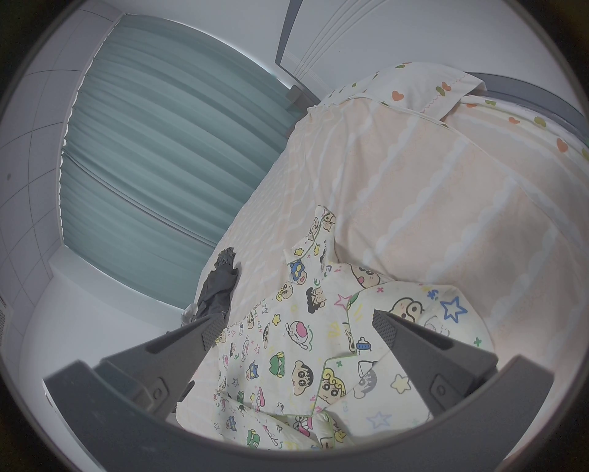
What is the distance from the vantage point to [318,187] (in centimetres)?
34.4

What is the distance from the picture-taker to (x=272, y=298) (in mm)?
321

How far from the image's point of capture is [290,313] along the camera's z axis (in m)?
0.271

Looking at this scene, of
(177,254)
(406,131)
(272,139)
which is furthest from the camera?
(177,254)

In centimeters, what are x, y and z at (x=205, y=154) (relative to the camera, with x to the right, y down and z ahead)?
(-79.0, -72.6, 120.7)

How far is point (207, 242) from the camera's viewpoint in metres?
1.676

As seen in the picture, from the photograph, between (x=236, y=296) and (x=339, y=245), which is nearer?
(x=339, y=245)

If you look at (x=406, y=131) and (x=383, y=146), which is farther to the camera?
(x=383, y=146)

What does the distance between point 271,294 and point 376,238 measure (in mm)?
248

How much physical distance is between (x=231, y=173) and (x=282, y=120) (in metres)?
0.667

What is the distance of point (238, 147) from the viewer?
125.6cm

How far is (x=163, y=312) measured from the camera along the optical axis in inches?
76.05

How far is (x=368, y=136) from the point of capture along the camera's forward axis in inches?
8.68

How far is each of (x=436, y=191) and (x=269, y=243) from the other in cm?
44.5

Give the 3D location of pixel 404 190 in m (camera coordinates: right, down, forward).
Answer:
(0.153, -0.063, 0.188)

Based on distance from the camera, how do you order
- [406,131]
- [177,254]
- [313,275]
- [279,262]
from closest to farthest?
[406,131], [313,275], [279,262], [177,254]

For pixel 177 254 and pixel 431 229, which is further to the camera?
pixel 177 254

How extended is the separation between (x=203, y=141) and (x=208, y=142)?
0.043 meters

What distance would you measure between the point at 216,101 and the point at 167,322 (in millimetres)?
2948

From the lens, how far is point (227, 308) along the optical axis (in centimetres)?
52.9

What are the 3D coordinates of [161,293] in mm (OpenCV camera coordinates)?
(-2026, 871, 1908)

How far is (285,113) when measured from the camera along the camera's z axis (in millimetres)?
1191

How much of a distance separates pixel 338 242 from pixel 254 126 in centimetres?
141.0
